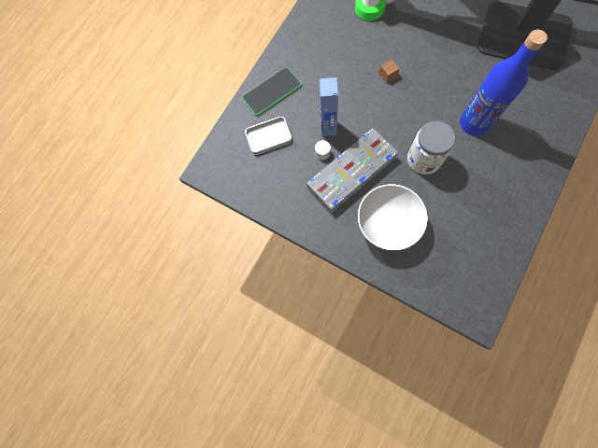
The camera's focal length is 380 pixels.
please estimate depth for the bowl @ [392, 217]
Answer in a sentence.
It's about 0.917 meters away.

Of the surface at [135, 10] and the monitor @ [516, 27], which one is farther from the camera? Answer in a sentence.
The surface at [135, 10] sits farther back.

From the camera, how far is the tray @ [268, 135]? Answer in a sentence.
It's 0.997 meters away.

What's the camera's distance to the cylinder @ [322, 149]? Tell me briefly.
About 0.944 meters from the camera.

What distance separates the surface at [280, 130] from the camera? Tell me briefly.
Around 0.998 meters.

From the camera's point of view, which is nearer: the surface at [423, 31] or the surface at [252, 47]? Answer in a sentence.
That's the surface at [423, 31].

